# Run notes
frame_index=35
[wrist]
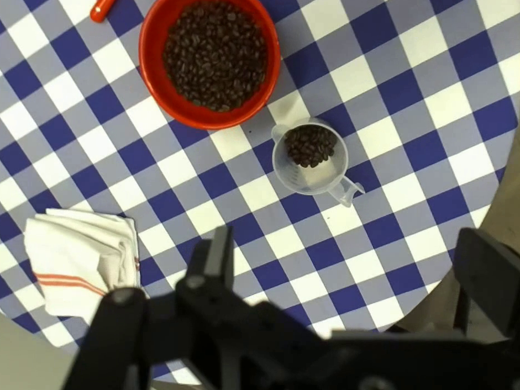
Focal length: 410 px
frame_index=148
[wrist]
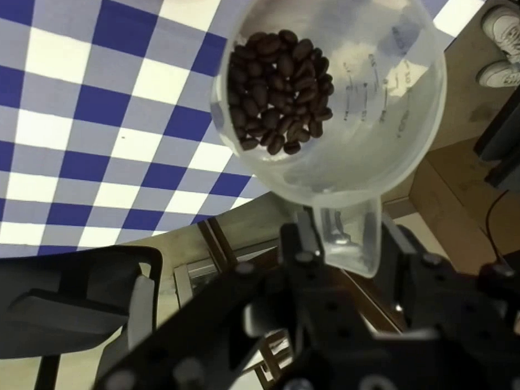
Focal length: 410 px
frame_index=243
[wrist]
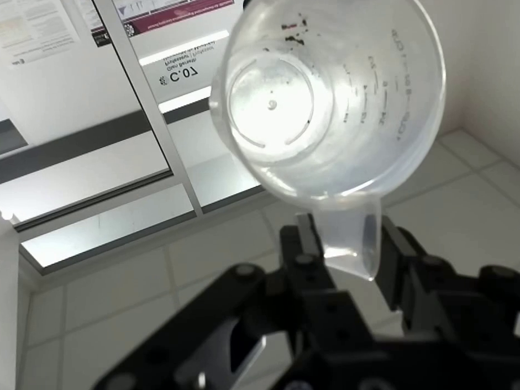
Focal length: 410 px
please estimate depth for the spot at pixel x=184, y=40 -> 240.9 cm
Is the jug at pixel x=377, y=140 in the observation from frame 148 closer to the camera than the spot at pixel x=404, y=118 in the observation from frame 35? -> Yes
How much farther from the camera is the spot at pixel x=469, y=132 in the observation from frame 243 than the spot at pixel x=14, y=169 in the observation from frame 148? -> 264.5 cm
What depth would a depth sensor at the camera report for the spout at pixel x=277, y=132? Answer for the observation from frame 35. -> 52.0 cm
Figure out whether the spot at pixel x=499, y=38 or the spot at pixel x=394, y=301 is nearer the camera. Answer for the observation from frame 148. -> The spot at pixel x=394, y=301
